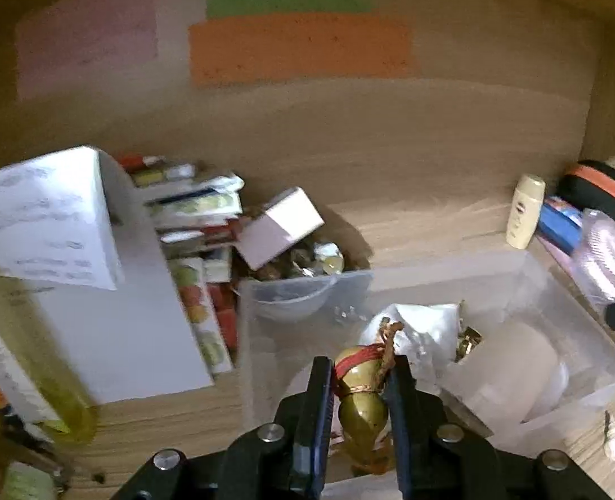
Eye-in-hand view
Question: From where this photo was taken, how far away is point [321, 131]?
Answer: roughly 32.2cm

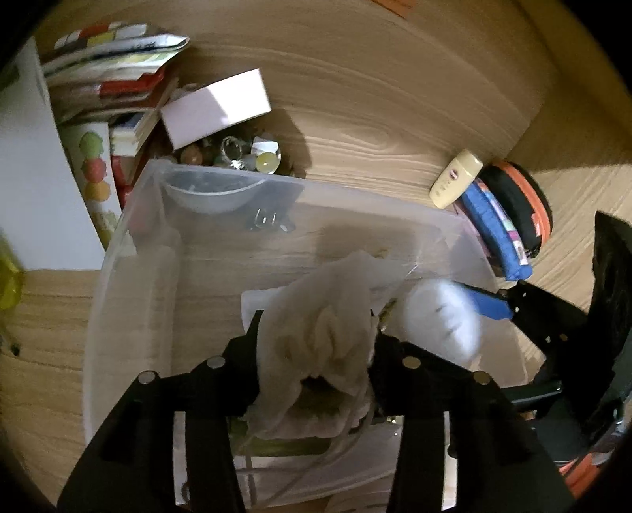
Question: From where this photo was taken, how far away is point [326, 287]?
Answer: roughly 10.5cm

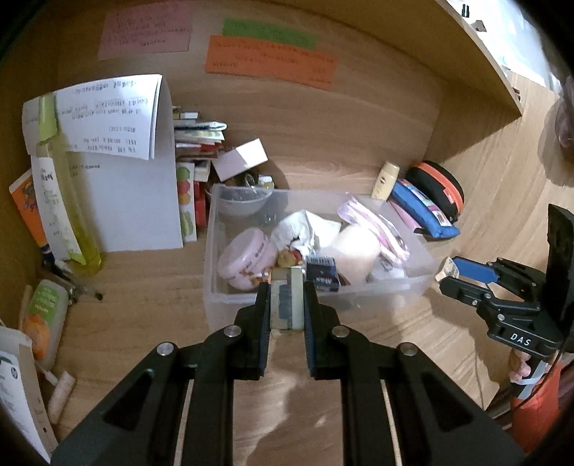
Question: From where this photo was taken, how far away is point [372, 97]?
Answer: roughly 34.7cm

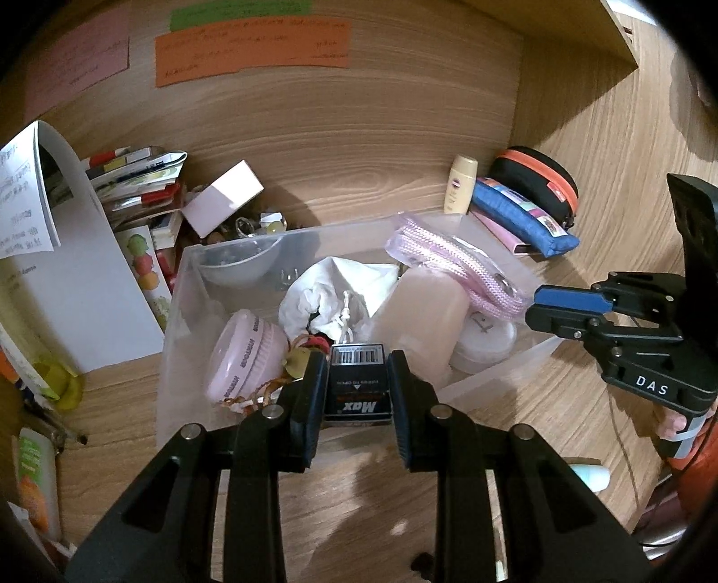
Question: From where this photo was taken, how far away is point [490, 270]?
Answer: roughly 16.7cm

